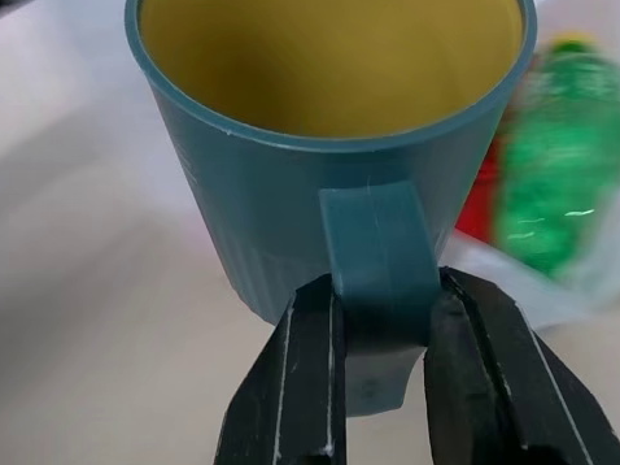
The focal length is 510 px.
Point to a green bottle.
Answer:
[564, 156]

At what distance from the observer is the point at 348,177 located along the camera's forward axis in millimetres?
84

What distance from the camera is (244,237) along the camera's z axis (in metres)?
0.106

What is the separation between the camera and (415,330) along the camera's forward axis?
0.080 metres

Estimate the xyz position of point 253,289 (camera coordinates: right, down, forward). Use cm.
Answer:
(-1.4, 1.4, 12.6)

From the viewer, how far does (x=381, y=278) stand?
77 mm

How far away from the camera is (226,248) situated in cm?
12.0

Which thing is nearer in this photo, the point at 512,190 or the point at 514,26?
the point at 514,26

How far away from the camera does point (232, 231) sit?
108 millimetres

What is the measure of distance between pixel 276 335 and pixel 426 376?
2.4cm

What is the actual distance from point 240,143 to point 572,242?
7.28 inches

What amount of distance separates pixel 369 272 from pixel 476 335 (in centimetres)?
1.8

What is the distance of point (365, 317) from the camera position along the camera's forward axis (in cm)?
7.8

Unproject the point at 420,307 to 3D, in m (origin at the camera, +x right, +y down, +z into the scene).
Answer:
(0.017, 0.012, 0.078)

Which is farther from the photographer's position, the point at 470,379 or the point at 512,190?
the point at 512,190

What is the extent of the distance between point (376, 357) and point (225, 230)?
4.5 cm

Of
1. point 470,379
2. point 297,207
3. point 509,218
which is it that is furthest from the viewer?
point 509,218

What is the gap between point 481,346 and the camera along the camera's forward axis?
0.066 meters
